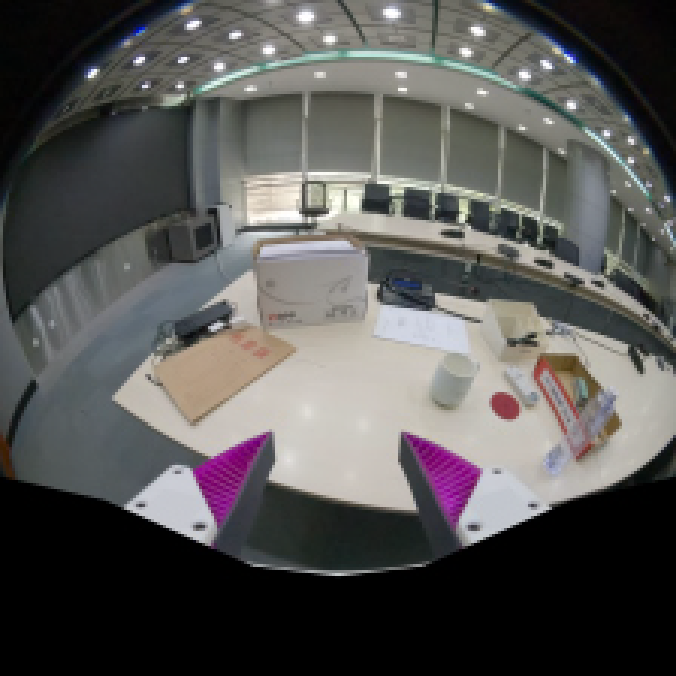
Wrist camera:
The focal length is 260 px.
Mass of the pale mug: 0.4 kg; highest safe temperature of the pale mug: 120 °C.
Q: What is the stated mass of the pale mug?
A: The stated mass of the pale mug is 0.4 kg.
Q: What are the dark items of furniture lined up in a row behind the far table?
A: Office chairs
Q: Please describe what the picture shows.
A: A two-jawed gripper with magenta ridged pads is held before a pale table bearing boxes, papers, a mug and other items in a large meeting room.
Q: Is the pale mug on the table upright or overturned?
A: Upright
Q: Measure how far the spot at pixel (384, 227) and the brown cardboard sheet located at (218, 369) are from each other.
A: 181.9 centimeters
